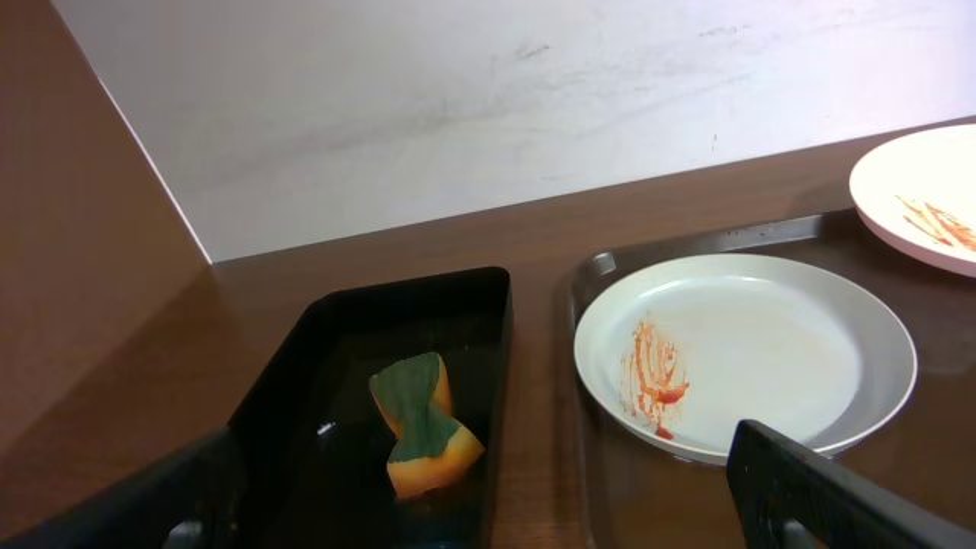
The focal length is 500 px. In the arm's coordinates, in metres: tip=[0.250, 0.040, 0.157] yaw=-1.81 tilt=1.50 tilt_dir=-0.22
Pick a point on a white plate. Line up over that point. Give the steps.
White plate: at (790, 359)
Spot straight below the gripper: below the image
Offset right in the image ≈ 0.152 m
Offset up in the image ≈ 0.173 m
Image right, in the arm's axes = (cos(yaw), sin(yaw)) = (cos(-1.81), sin(-1.81)) = (-0.237, -0.972)
Image up, in the arm's axes = (-sin(yaw), cos(yaw)) = (0.972, -0.237)
Move = offset right × image right + offset up × image up = 0.152 × (-0.237, -0.972) + 0.173 × (0.972, -0.237) = (0.132, -0.189) m
Target = tip + move = (0.250, 0.040) + (0.132, -0.189) = (0.382, -0.149) m
Length of the move = √(0.132² + (-0.189)²) = 0.231 m
Already lined up (within 0.02 m)? 0.231 ≥ 0.02, so no
